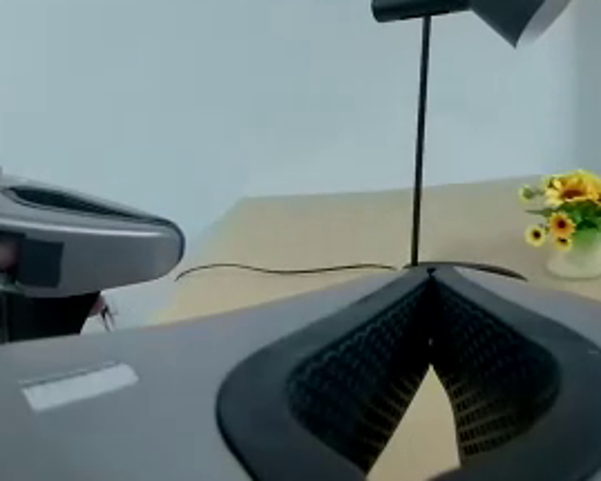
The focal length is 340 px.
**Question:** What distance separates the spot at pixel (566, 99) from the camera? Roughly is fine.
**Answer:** Roughly 819 mm.

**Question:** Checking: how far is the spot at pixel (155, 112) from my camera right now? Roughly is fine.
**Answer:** Roughly 973 mm.

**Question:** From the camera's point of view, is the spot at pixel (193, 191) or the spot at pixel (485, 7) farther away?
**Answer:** The spot at pixel (193, 191).

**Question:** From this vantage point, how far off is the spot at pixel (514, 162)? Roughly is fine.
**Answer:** Roughly 923 mm.

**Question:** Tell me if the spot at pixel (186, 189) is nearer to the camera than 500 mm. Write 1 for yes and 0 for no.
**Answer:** 0

